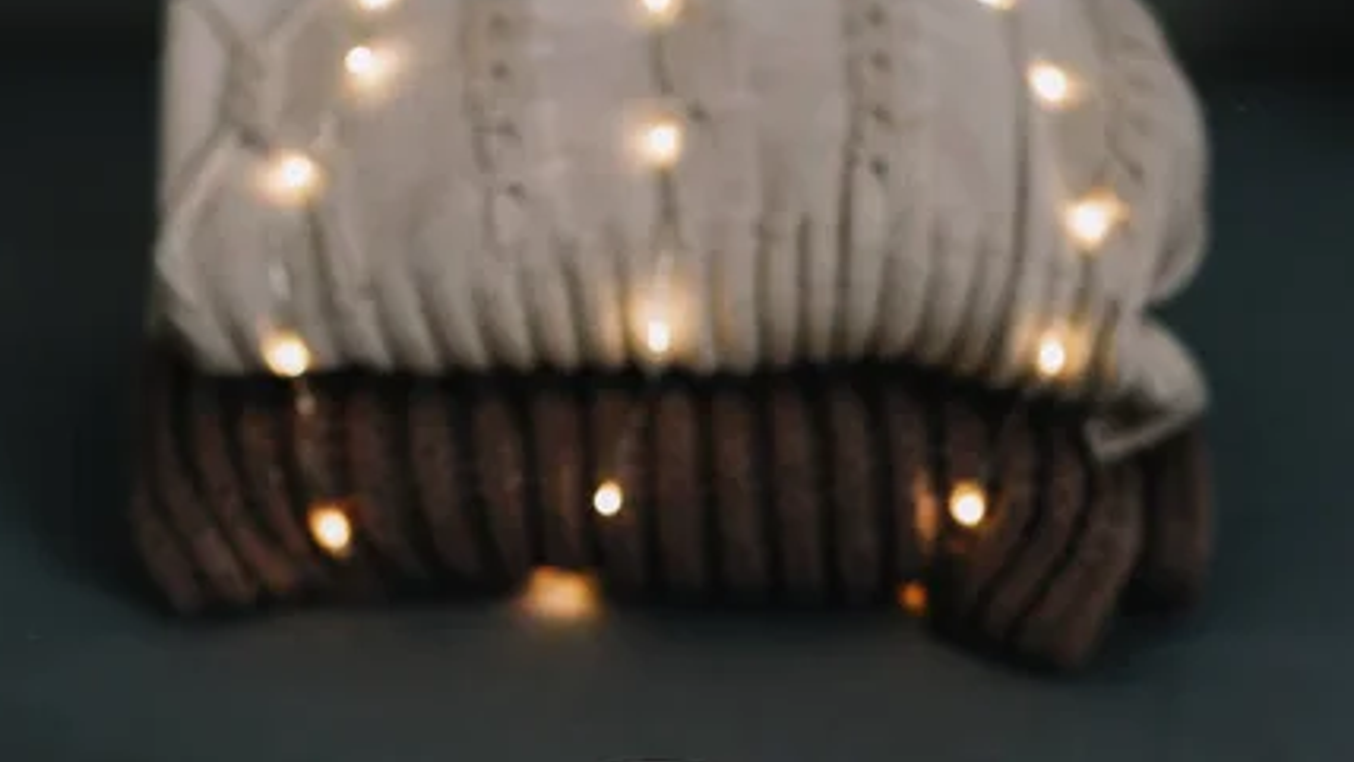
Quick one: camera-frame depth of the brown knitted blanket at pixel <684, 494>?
about 119.1 centimetres
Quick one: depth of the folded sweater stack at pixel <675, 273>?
about 118.7 centimetres
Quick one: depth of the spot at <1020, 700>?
about 116.3 centimetres
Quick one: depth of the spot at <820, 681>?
about 116.8 centimetres
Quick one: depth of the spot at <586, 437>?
about 120.1 centimetres
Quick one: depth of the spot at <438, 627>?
about 119.2 centimetres
